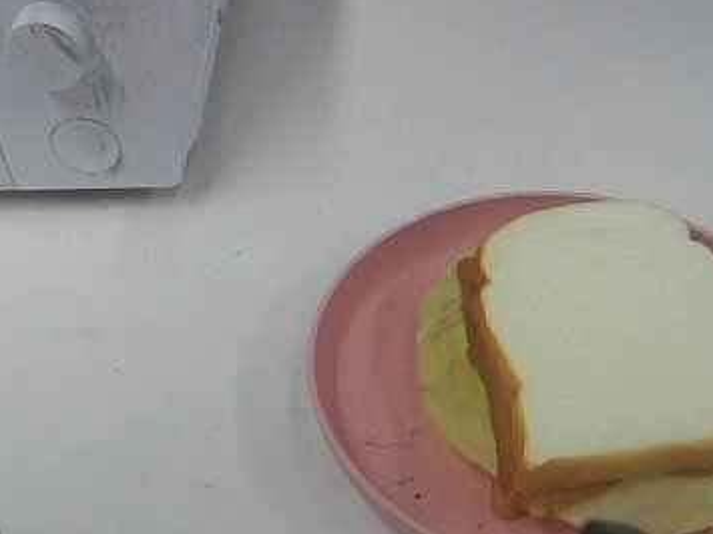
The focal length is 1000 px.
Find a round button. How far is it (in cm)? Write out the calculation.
Location: (87, 145)
Opposite edges: (53, 145), (119, 145)
Apparent span = 119 - 53 = 66 px
True span ~ 3.5 cm
Depth = focal length * true span / apparent span = 1000 * 3.5 / 66 = 53.0 cm
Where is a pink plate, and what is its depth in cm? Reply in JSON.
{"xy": [390, 446], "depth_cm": 42.9}
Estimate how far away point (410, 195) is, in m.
0.54
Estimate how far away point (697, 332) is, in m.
0.39
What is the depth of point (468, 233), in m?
0.49
